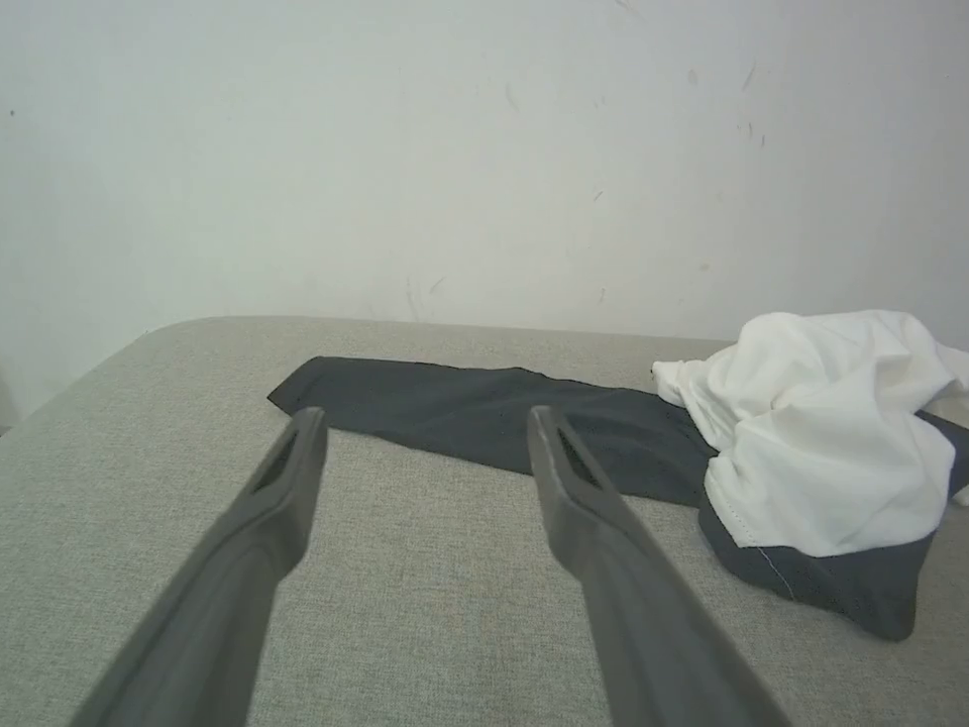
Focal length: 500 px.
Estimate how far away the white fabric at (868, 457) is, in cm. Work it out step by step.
True size ≈ 12.5 cm
Edge pixels: (805, 316), (907, 542)
Size in pixels = √((907 - 805)² + (542 - 316)²) = 248 px
Distance from the camera = focal length × true size / size in pixels = 500 × 12.5 / 248 = 25.2 cm
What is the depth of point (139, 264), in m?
0.714
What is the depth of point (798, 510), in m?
0.237
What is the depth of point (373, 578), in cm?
24.8
